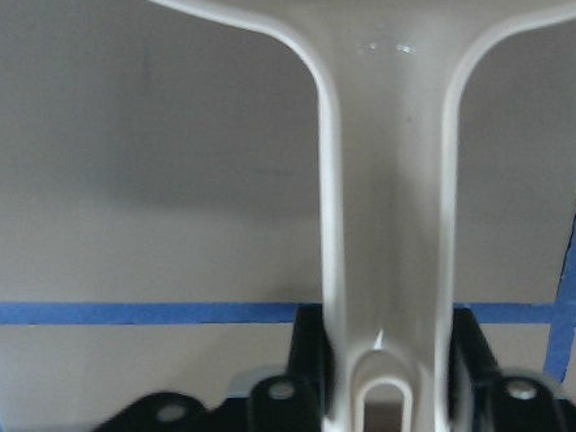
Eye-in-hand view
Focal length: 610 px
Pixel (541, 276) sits 8.5 inches from the camera.
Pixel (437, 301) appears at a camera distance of 5.4 inches.
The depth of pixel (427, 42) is 5.3 inches.
